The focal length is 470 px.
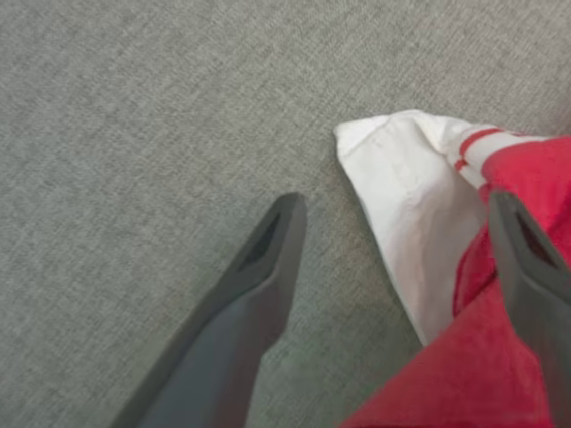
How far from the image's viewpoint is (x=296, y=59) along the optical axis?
0.466 ft

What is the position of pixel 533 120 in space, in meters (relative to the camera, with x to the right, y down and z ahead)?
(0.082, -0.031, 0.141)

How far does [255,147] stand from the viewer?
142 millimetres

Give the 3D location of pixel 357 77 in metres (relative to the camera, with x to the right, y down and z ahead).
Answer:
(0.022, -0.043, 0.142)

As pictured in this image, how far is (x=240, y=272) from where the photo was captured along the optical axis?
0.086 m

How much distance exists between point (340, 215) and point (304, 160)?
0.80 inches

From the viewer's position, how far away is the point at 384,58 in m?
0.141

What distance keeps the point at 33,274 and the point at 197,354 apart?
0.302ft

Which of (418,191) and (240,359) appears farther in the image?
(418,191)

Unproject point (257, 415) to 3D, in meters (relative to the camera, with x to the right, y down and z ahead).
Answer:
(-0.007, 0.058, 0.143)

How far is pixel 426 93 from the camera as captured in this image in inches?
5.56

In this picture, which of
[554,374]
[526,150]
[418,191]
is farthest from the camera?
[418,191]

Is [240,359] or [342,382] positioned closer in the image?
[240,359]

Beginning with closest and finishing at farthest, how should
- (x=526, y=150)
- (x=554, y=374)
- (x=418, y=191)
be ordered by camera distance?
1. (x=554, y=374)
2. (x=526, y=150)
3. (x=418, y=191)

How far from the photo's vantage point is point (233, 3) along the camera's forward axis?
14.3 centimetres

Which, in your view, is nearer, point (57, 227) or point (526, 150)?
point (526, 150)

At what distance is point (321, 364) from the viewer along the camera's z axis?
0.467 ft

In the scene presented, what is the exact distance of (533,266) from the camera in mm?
76

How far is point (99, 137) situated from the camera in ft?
0.471

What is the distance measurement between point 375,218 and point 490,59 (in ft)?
0.220

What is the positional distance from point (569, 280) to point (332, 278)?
0.255 ft

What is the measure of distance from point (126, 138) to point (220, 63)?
0.114 feet
